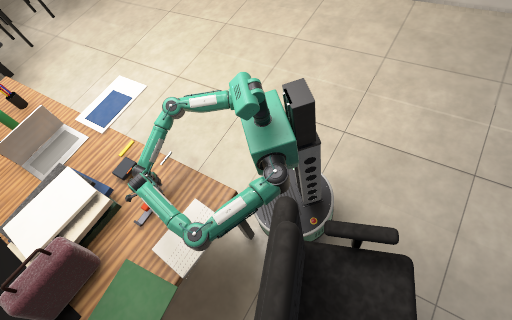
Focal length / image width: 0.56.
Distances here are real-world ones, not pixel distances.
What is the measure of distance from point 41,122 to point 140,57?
199.8cm

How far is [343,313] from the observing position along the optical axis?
1.38 metres

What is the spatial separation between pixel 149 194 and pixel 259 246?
118.4 cm

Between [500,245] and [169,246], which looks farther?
[500,245]

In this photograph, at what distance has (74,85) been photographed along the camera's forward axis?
366.0 centimetres

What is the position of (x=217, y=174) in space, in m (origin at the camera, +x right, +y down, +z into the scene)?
(-0.341, 0.128, 2.579)

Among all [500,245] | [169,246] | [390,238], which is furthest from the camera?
[500,245]

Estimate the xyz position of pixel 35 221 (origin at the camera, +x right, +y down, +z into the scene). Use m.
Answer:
(-1.154, 0.322, 1.525)

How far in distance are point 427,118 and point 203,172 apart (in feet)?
6.52

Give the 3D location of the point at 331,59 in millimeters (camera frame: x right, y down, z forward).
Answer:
(789, -1051, 3048)

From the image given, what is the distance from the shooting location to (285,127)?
49.18 inches

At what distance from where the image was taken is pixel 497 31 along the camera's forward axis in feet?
9.26

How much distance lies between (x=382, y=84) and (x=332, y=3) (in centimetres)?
144.4

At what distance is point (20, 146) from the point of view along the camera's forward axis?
1.94 meters

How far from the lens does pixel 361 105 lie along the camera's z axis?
8.765ft

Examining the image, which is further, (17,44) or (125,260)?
(17,44)

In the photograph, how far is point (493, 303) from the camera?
174.3 cm

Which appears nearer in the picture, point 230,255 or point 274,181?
point 274,181

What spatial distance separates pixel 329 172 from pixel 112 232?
1.62 meters

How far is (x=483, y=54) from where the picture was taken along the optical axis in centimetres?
271.0

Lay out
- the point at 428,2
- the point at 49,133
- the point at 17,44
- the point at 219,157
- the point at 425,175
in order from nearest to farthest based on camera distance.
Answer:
the point at 49,133 < the point at 425,175 < the point at 219,157 < the point at 428,2 < the point at 17,44

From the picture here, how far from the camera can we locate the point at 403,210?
2.12 meters

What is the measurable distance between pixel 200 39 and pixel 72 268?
3067 millimetres
